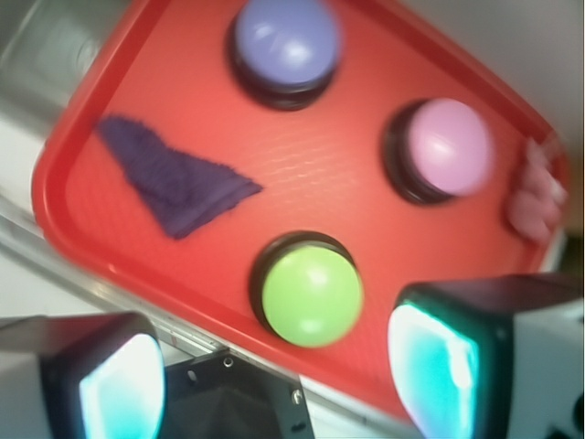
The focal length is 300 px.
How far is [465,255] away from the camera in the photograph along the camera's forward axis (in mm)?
286

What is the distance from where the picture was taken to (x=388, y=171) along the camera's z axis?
27.2 cm

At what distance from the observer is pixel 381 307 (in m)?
0.275

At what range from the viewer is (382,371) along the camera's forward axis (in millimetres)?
277

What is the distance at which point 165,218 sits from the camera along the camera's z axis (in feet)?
0.808

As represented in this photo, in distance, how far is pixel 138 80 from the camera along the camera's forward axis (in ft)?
0.789

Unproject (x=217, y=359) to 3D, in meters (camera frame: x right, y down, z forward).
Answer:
(-0.048, 0.108, 0.237)

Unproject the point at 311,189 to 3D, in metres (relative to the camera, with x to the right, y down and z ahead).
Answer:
(0.029, -0.030, 0.263)

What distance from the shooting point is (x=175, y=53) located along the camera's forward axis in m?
0.244

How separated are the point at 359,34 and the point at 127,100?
0.212 m

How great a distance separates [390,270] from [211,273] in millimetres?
161

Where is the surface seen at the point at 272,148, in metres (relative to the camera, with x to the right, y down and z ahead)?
(-0.004, -0.064, 0.258)

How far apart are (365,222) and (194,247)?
0.494 feet

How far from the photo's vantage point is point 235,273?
10.03 inches

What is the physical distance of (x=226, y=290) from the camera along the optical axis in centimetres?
25.4

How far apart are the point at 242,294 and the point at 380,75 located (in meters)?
0.231

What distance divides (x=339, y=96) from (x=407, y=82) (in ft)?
0.224

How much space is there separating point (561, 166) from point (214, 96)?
356 mm
